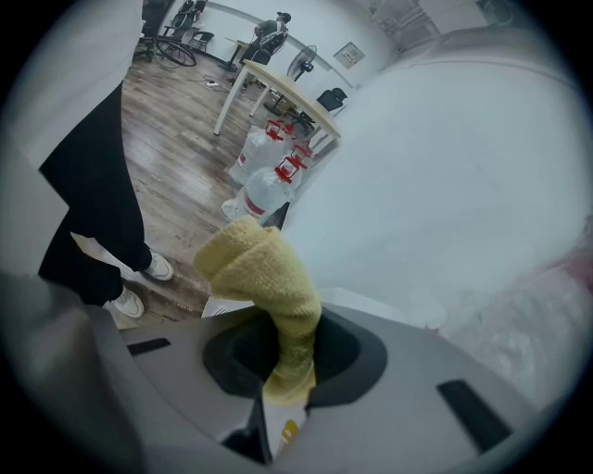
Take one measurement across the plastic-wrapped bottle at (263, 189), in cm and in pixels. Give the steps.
Actual span ≈ 24.1 cm
Edge pixels: (251, 176), (280, 206)
Span in pixels = √((280 - 251)² + (206 - 176)²) = 42 px
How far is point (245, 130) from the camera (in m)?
1.364
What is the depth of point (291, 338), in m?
0.079
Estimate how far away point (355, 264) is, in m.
0.423
